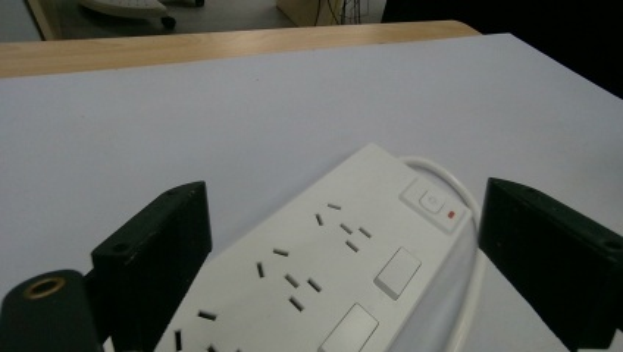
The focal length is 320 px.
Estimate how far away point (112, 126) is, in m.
0.23
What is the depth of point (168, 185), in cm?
20.3
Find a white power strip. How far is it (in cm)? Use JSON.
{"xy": [315, 286], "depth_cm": 15.1}
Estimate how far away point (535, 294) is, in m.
0.08
